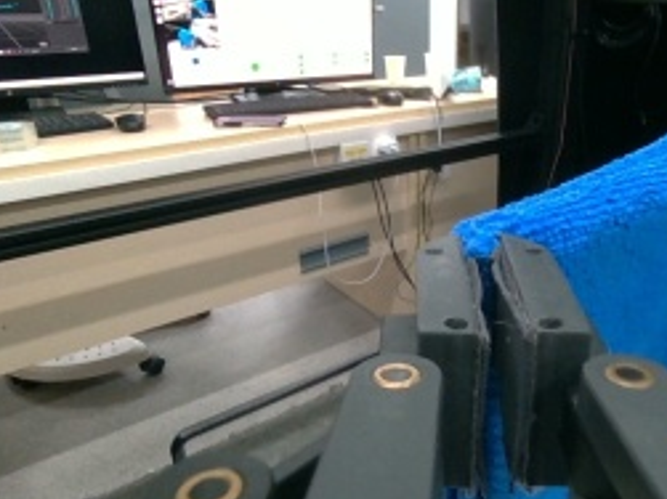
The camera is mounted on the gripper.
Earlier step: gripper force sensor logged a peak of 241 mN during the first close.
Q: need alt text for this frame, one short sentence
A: A robot gripper in front of an office desk with monitors and keyboards.
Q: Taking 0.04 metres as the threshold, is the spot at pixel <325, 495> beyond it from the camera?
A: Yes
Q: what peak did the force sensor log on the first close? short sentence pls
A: The force sensor logged a peak of 241 mN on the first close.
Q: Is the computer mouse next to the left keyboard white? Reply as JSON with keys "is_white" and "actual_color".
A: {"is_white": false, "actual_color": "black"}
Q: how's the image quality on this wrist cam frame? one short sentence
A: It's low-res and soft, with fine detail blurred throughout.
